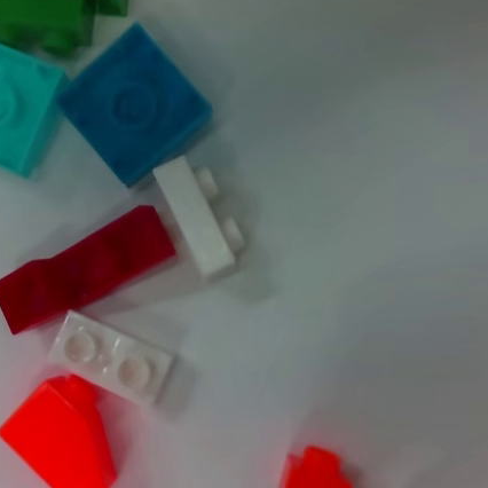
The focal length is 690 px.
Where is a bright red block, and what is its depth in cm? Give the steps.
Position in the image: (56, 434)
Opposite edges: (31, 396), (113, 479)
Size in the image = √((113 − 31)² + (479 − 396)²) = 117 px
Real size ≈ 3.1 cm
Distance from the camera = focal length × real size ÷ size in the image = 690 × 3.1 ÷ 117 = 18.3 cm
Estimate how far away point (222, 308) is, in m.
0.191
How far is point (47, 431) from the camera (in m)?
0.178
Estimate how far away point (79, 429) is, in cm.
17.8
